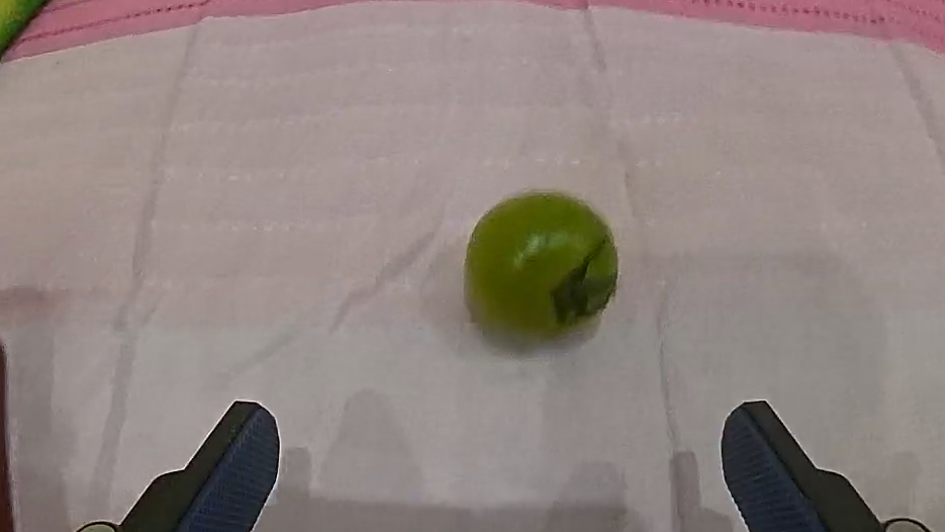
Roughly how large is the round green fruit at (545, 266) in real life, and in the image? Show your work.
Real size ≈ 3.6 cm
Edges: (465, 266), (617, 266)
Size in pixels = 617 − 465 = 152 px
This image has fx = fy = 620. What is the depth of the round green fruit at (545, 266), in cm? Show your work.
Distance from the camera = focal length × real size ÷ size in pixels = 620 × 3.6 ÷ 152 = 14.7 cm
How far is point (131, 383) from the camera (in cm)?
14.9
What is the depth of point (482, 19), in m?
0.226
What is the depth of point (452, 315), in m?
0.165
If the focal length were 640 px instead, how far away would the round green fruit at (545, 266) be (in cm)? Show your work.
Distance from the camera = focal length × real size ÷ size in pixels = 640 × 3.6 ÷ 152 = 15.2 cm
